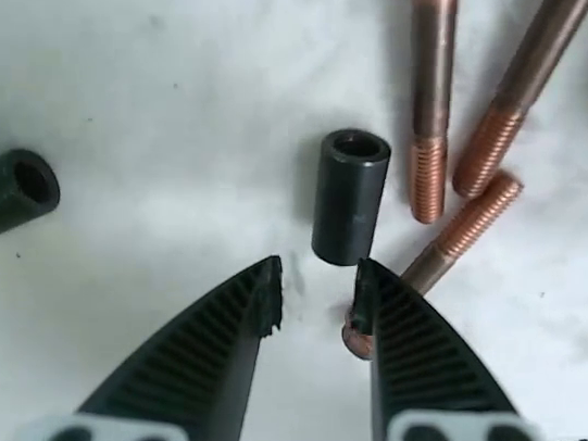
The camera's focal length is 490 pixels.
Question: Estimate the distance from the camera to the black sleeve at pixel 349,194. I need it in cm.
Answer: 13.4 cm.

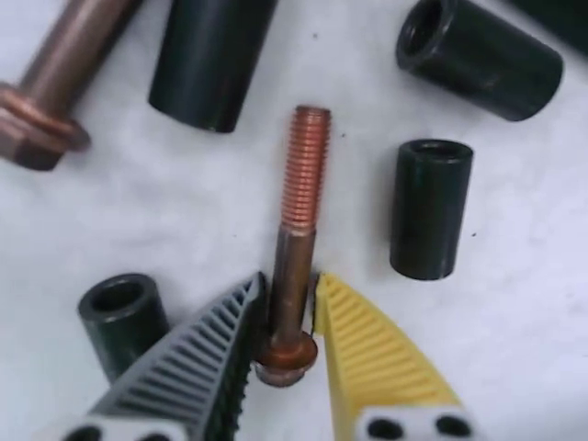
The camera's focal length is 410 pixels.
Question: Estimate the distance from the camera to the bolt at pixel 299,184. I need it in cm.
Answer: 10.9 cm.

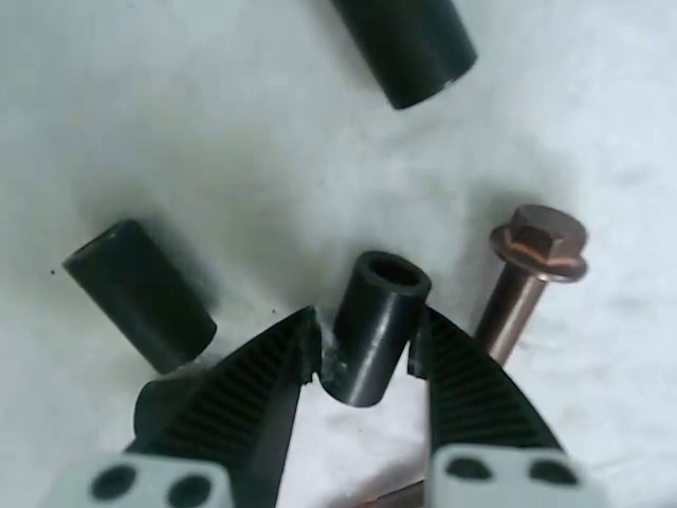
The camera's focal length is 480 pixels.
Question: Estimate the distance from the camera to the copper bolt at pixel 529,266. I need it in cm.
Answer: 11.1 cm.

